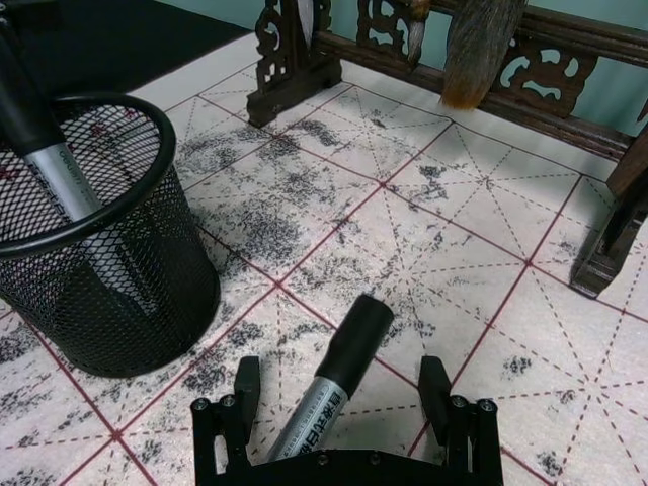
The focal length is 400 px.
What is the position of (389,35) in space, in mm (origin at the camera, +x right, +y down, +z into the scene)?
(46, -140, 268)

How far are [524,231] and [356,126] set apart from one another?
0.15m

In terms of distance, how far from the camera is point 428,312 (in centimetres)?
20.9

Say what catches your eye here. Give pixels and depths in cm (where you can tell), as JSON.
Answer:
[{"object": "white practice mat", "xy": [425, 244], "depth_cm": 23.8}, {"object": "water-based marker", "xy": [336, 378]}, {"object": "tall dark wooden brush rack", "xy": [547, 76], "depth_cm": 21.0}, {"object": "pen holder", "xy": [112, 305], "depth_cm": 15.4}]

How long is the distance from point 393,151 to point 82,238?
0.23 meters

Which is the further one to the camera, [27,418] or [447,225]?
[447,225]

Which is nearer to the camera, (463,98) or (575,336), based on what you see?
(575,336)

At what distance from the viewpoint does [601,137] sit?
20.7cm

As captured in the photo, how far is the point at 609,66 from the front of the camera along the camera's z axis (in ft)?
0.93

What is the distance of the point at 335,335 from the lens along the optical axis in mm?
187

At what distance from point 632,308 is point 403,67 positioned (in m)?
0.19

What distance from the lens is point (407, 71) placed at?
10.17 inches

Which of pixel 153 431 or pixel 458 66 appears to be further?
pixel 458 66

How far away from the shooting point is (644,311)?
205 mm

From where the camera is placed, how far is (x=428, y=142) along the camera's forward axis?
0.31 m

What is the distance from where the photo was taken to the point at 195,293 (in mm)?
190

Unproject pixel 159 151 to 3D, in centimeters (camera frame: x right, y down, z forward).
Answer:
(-5.8, -3.3, 14.3)

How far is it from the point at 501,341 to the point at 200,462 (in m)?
0.15
